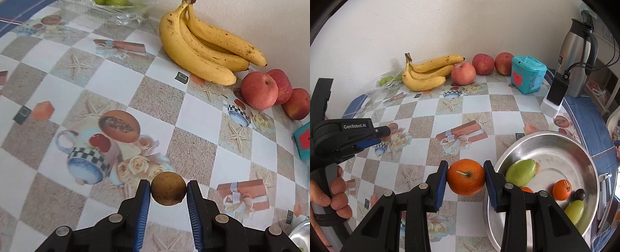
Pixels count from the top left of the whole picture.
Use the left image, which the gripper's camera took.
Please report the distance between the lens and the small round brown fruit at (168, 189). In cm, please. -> 11.4 cm
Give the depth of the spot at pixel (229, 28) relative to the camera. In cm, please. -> 32.6 cm
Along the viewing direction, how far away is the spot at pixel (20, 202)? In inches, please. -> 5.5 in
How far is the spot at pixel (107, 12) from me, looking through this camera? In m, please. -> 0.245 m
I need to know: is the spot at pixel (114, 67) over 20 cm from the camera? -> yes
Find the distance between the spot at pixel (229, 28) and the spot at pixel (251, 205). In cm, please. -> 35.4 cm
